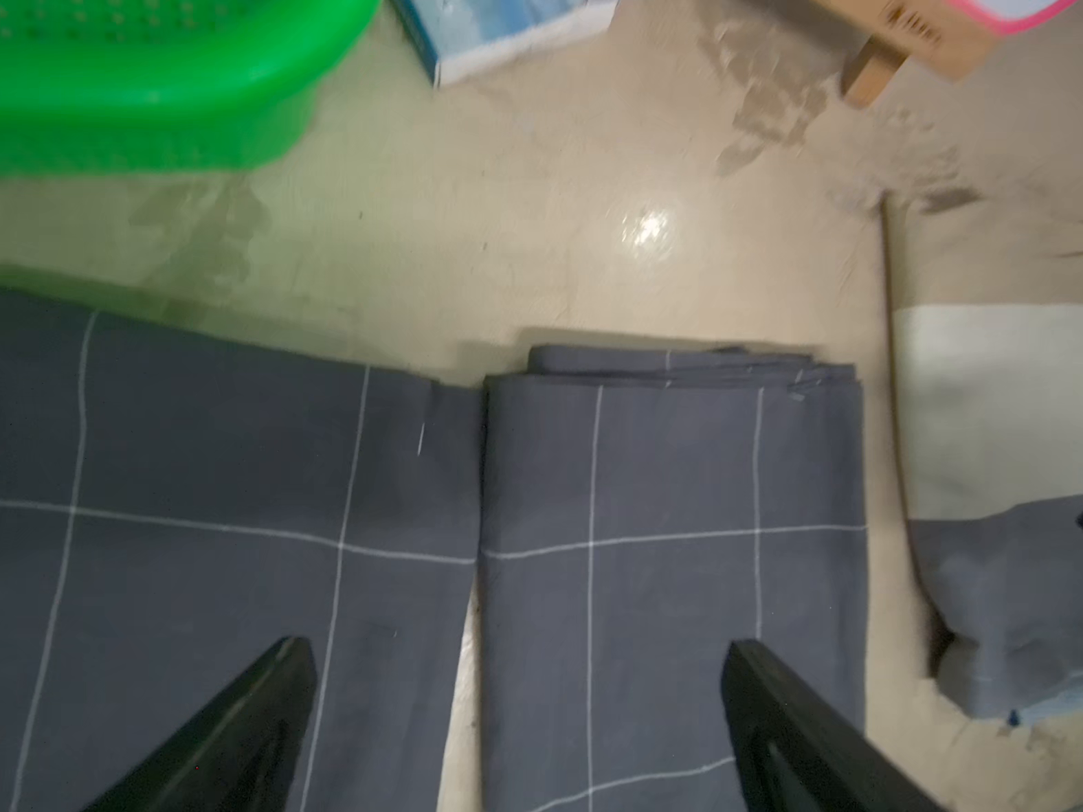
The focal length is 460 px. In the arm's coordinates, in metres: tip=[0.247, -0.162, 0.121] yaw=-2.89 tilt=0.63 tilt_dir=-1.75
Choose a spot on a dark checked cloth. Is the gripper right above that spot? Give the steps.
Dark checked cloth: at (172, 499)
Spot straight below the gripper: (460, 559)
Gap right in the picture ≈ -0.100 m
Gap up in the picture ≈ 0.027 m
Picture right, in the arm's axes = (cos(yaw), sin(yaw)) = (cos(-2.89), sin(-2.89)) = (-0.969, -0.249)
Picture up, in the arm's axes = (-sin(yaw), cos(yaw)) = (0.249, -0.969)
Move = gap right · picture right + gap up · picture up = -0.100 · (-0.969, -0.249) + 0.027 · (0.249, -0.969) = (0.104, -0.001) m
Goal = tip + move = (0.247, -0.162) + (0.104, -0.001) = (0.351, -0.163) m
Distance to move = √(0.104² + (-0.001)²) = 0.104 m
Lined up (within 0.02 m)? 0.104 ≥ 0.02, so no
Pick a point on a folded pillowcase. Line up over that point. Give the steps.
Folded pillowcase: at (670, 534)
Spot straight below the gripper: (460, 559)
Gap right in the picture ≈ 0.099 m
Gap up in the picture ≈ 0.003 m
Picture right, in the arm's axes = (cos(yaw), sin(yaw)) = (cos(-2.89), sin(-2.89)) = (-0.969, -0.249)
Picture up, in the arm's axes = (-sin(yaw), cos(yaw)) = (0.249, -0.969)
Move = gap right · picture right + gap up · picture up = 0.099 · (-0.969, -0.249) + 0.003 · (0.249, -0.969) = (-0.095, -0.028) m
Goal = tip + move = (0.247, -0.162) + (-0.095, -0.028) = (0.152, -0.190) m
Distance to move = √((-0.095)² + (-0.028)²) = 0.099 m
Lined up to begin with (within 0.02 m)? 0.099 ≥ 0.02, so no
